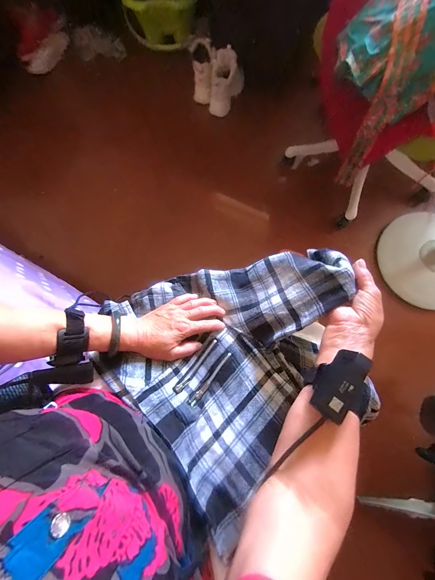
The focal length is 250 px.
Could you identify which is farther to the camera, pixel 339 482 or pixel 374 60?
pixel 374 60

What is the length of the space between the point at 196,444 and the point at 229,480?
62 mm

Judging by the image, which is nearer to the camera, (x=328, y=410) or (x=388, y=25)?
(x=328, y=410)

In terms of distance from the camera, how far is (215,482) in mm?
327

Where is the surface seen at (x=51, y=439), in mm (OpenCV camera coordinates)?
(-148, 135, 225)

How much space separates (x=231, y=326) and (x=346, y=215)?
0.824 meters

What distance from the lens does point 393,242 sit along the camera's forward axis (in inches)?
39.42

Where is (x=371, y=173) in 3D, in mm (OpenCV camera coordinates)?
(629, -475, 1029)

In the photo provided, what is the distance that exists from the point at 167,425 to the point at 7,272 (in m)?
0.472

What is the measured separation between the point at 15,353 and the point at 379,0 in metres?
1.046

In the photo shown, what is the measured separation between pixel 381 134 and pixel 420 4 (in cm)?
23.2

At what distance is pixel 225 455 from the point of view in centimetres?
34.5

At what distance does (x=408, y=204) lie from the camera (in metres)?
1.057

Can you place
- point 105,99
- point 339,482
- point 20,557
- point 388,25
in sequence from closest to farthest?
point 20,557, point 339,482, point 388,25, point 105,99

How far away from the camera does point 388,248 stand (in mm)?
1002

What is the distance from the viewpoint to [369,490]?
0.905 meters

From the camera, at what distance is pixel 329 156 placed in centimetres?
102.4

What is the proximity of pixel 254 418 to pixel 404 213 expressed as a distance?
1113mm

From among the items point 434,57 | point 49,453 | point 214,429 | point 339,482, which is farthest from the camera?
point 434,57

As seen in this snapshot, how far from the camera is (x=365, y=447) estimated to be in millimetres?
1023

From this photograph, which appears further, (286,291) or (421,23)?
(421,23)

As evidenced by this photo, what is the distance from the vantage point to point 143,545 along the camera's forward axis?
0.190m

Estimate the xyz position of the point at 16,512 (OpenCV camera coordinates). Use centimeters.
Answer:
(-12.5, 13.9, 15.5)
